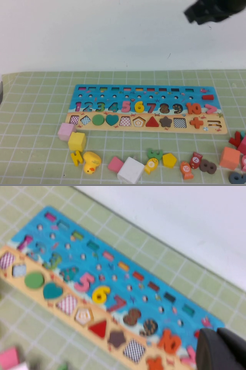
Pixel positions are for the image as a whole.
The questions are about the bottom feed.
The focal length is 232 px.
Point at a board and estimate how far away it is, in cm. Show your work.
Location: (115, 285)
Endpoints: (81, 333), (130, 260)
Apparent size = sqrt((130 - 81)^2 + (333 - 260)^2) = 88 px
Actual size ≈ 18.4 cm
Distance = focal length * actual size / apparent size = 232 * 18.4 / 88 = 48.5 cm
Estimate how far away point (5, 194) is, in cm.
51.2
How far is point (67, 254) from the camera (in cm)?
47.5
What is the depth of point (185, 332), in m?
0.472
